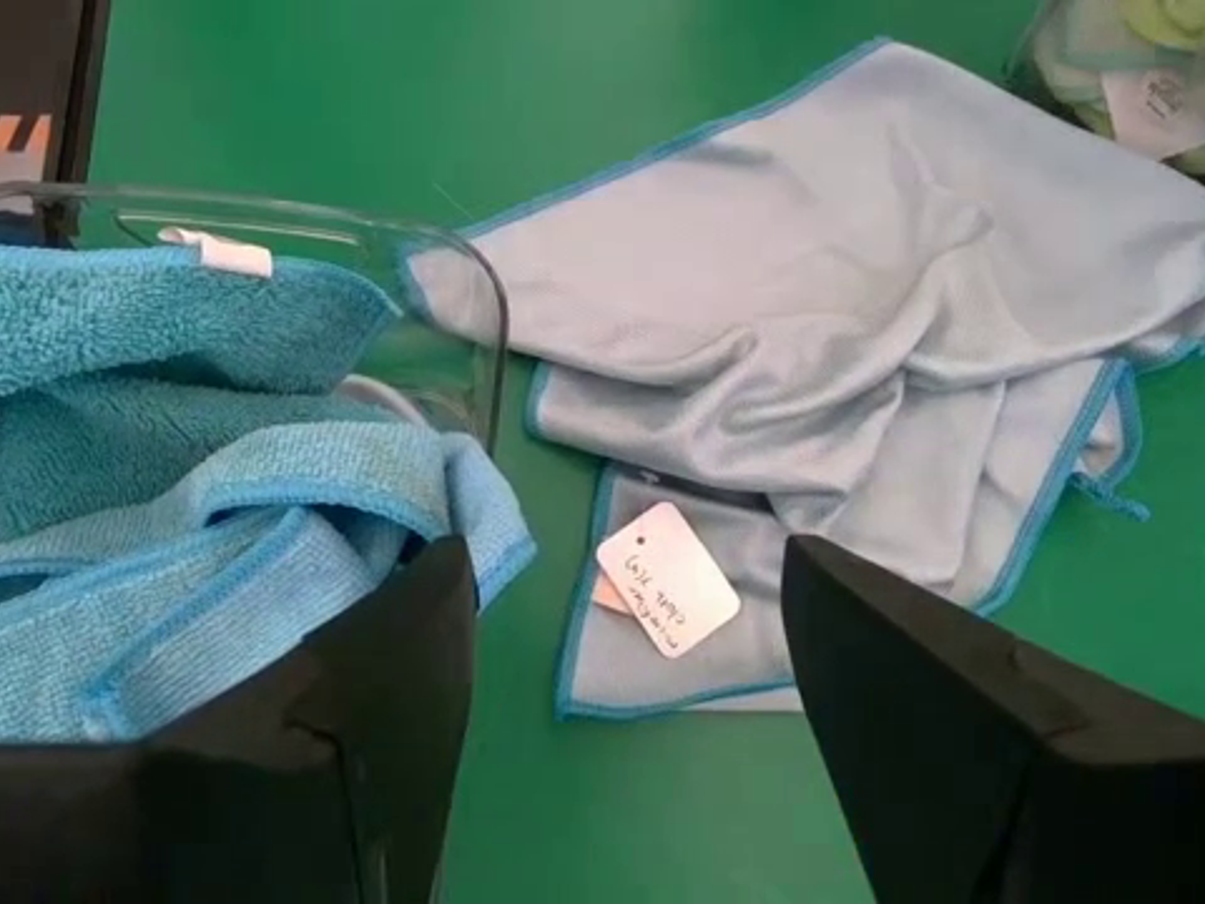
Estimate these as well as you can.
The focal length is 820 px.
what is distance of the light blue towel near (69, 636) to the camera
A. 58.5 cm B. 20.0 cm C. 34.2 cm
B.
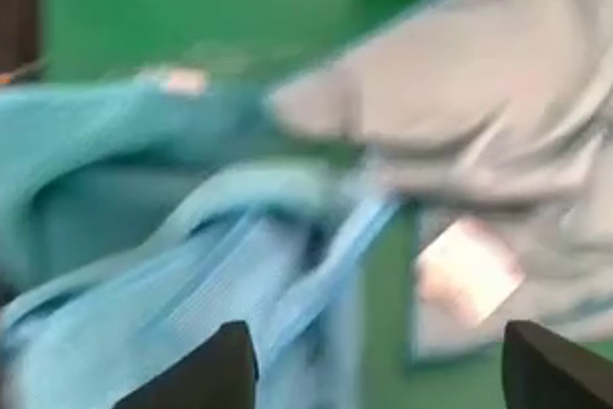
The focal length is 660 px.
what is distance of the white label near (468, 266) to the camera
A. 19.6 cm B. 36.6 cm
B.
